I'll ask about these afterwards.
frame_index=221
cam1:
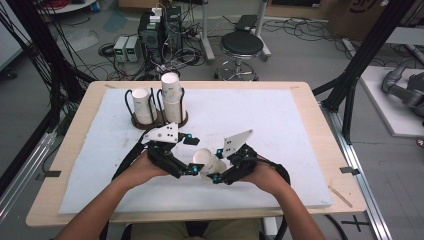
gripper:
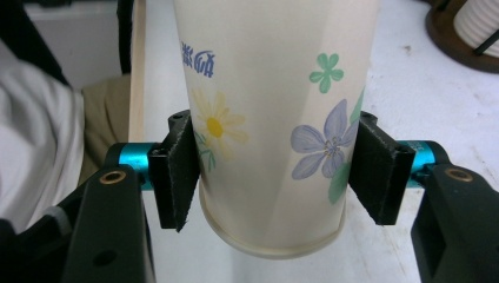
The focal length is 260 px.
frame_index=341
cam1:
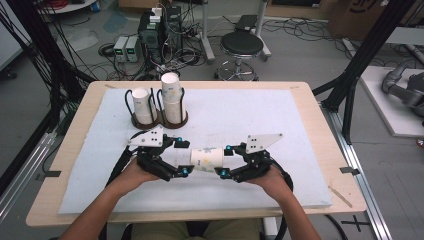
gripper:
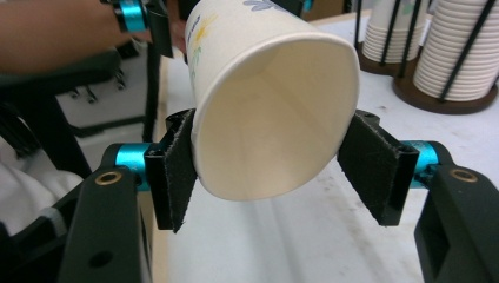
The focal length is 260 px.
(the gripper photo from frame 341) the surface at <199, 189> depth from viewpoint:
24.6cm.
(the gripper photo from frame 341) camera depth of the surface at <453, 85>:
27.0cm.
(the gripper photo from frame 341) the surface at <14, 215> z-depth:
25.8cm.
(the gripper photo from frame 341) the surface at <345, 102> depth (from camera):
9.0cm.
